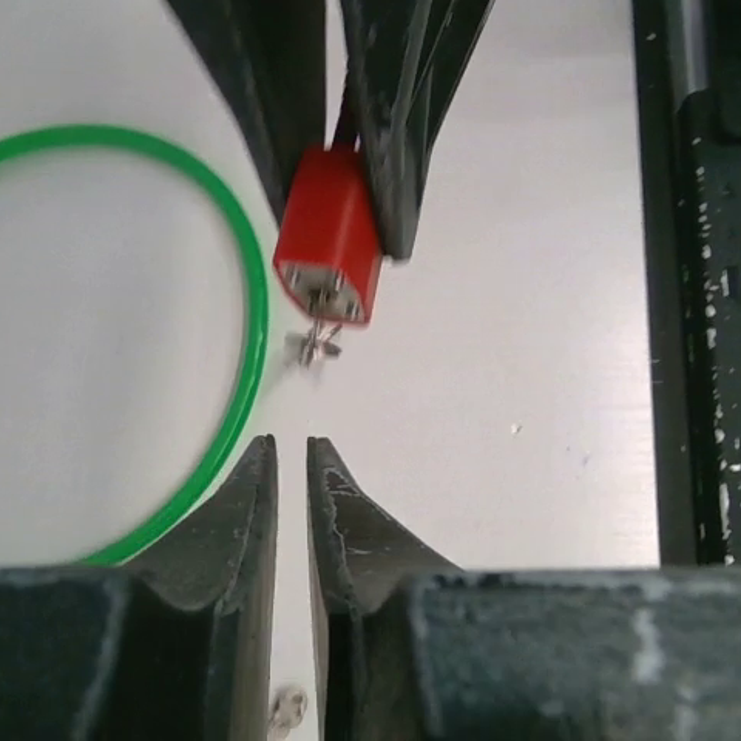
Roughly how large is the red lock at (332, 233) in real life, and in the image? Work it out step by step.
Actual size ≈ 3.9 cm
Edge pixels: (316, 318), (349, 145)
Size in pixels = sqrt((349 - 316)^2 + (318 - 145)^2) = 176 px
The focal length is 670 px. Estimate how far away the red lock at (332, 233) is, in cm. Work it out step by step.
Distance = focal length * actual size / size in pixels = 670 * 3.9 / 176 = 14.8 cm
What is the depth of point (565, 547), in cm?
34.2
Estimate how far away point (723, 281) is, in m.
0.354
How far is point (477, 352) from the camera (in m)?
0.371
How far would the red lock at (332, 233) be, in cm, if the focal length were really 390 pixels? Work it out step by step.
Distance = focal length * actual size / size in pixels = 390 * 3.9 / 176 = 8.6 cm
